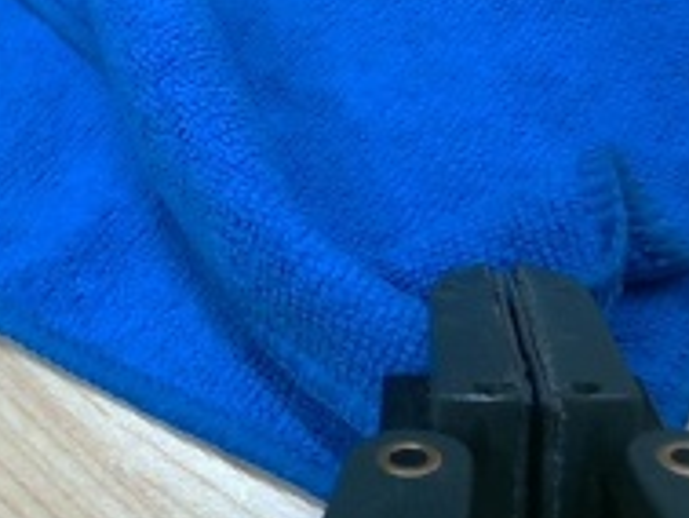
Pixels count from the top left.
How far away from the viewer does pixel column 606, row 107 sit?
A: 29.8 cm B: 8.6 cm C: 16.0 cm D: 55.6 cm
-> C
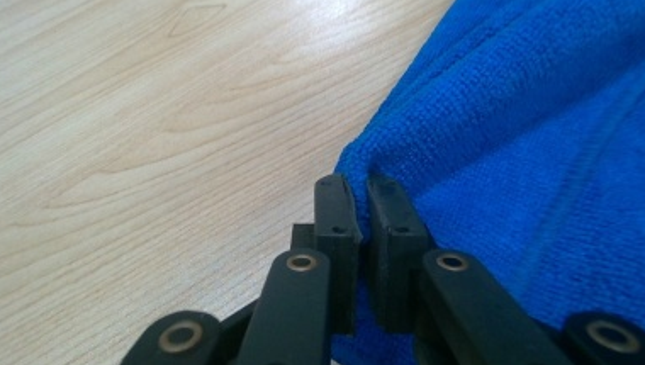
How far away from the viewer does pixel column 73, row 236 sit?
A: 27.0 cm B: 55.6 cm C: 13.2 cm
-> C
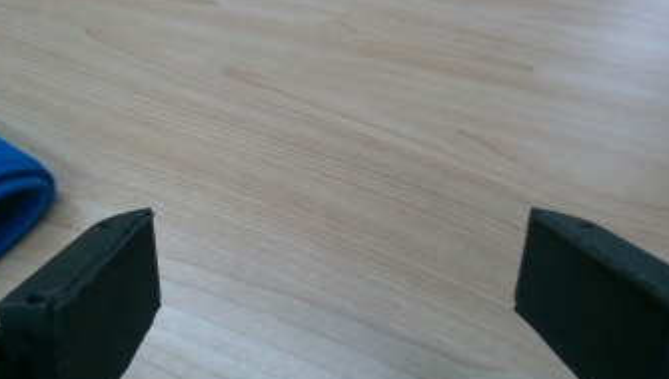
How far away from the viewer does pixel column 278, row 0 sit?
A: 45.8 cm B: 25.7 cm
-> B
